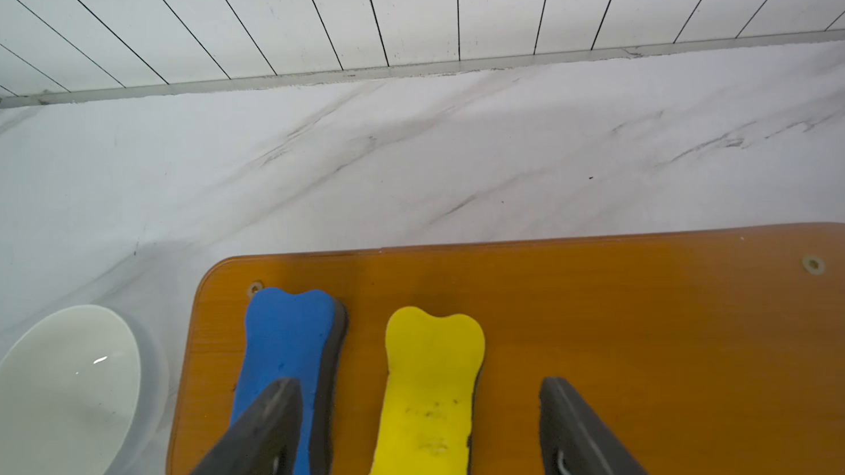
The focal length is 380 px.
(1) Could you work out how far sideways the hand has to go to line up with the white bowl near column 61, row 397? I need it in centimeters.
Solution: 28.8 cm left.
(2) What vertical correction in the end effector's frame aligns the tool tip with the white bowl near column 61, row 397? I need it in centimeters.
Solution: 19.6 cm down.
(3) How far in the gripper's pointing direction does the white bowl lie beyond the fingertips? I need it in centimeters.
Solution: 13.8 cm.
